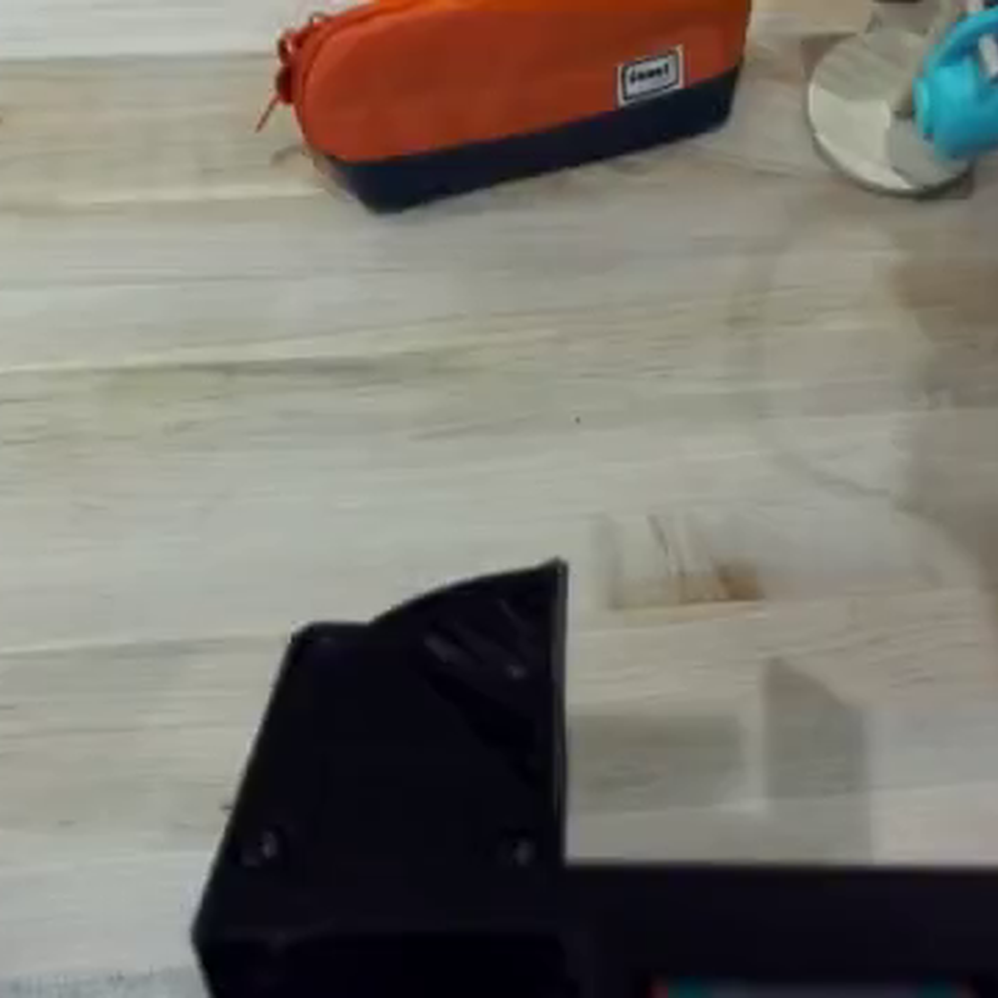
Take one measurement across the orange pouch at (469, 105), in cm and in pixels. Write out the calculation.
Real size ≈ 22.9 cm
Edge pixels: (295, 105), (730, 105)
Size in pixels = 730 − 295 = 435 px
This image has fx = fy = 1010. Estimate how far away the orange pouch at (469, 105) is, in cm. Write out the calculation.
Distance = focal length × real size / size in pixels = 1010 × 22.9 / 435 = 53.2 cm
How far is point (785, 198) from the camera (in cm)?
54.9
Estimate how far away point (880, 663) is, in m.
0.48
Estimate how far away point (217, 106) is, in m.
0.55
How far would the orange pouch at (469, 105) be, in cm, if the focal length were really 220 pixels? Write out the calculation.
Distance = focal length × real size / size in pixels = 220 × 22.9 / 435 = 11.6 cm
